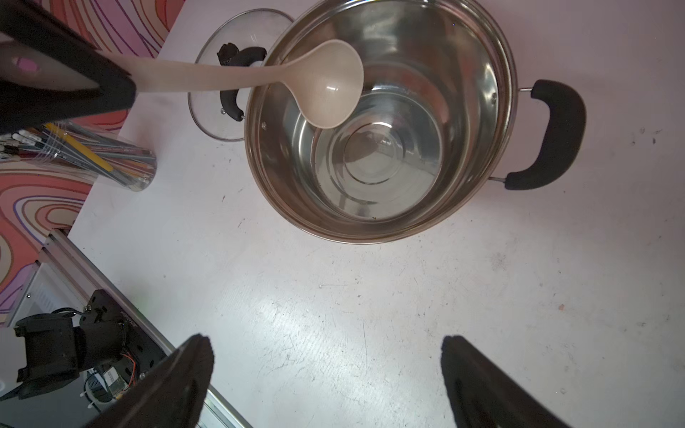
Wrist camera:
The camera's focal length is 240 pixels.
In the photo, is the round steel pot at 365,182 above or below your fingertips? The round steel pot at 365,182 appears above the fingertips in the photo.
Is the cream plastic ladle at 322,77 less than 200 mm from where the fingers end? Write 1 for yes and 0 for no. 0
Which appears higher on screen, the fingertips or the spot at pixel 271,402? The fingertips are higher in the image.
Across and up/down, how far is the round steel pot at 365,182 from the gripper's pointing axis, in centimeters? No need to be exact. The sideways and vertical offset from the gripper's axis to the round steel pot at 365,182 is 5 cm to the right and 3 cm down.
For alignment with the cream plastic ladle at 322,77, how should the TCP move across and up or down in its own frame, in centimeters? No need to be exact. The alignment correction needed for the cream plastic ladle at 322,77 in the gripper's frame is 1 cm to the left and 10 cm up.
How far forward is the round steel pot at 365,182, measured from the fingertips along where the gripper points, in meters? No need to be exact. Around 0.27 m to go.
